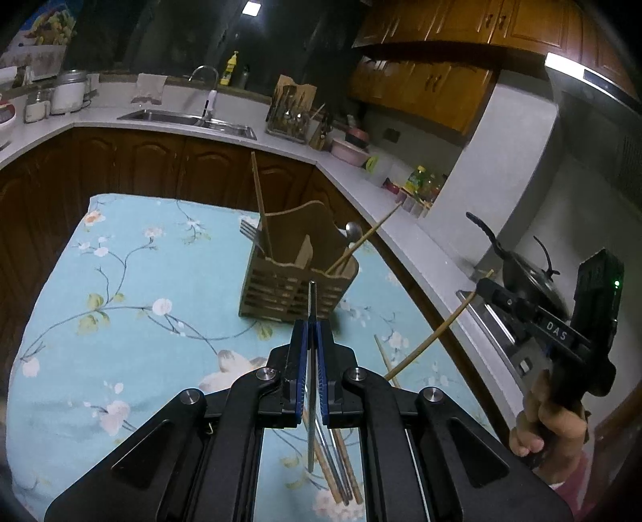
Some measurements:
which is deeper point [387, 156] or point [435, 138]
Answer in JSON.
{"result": "point [387, 156]"}

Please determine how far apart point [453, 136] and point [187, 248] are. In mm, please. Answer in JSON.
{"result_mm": 1187}

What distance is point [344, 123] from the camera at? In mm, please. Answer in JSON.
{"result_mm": 1765}

